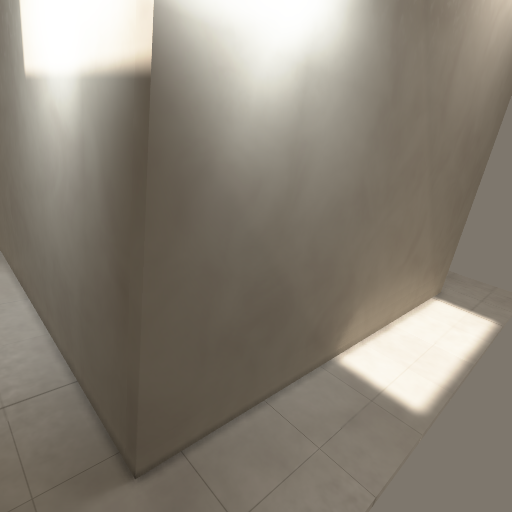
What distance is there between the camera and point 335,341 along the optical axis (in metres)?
1.910

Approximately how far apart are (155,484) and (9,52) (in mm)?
2032

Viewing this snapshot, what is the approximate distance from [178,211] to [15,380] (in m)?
1.215

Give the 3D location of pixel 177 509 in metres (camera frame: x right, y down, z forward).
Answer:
(-0.250, 0.808, 1.062)

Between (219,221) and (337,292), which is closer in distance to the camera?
(219,221)

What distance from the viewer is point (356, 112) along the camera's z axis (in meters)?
1.309

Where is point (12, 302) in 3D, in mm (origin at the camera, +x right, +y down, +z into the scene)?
(-1482, 283, 2028)

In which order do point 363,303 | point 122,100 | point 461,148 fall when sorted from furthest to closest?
point 461,148, point 363,303, point 122,100

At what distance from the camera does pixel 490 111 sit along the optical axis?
2.471m

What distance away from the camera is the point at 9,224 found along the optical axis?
225.1 centimetres

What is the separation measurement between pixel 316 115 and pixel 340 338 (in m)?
1.283

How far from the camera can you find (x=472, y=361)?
2.161m

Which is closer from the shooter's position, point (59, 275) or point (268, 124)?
point (268, 124)

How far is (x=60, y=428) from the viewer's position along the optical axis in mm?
1272

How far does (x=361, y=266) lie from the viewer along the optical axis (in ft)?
5.956

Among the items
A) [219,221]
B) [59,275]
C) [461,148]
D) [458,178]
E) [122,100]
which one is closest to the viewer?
[122,100]

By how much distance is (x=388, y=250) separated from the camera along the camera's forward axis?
2.004 m

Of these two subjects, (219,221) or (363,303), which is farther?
(363,303)

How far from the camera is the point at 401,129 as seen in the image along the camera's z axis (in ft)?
5.283

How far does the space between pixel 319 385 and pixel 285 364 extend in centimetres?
27.4

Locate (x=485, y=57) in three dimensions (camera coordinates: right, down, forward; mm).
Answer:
(1410, -1220, 2048)

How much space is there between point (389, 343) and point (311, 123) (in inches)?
64.96

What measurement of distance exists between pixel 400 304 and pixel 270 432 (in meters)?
1.572
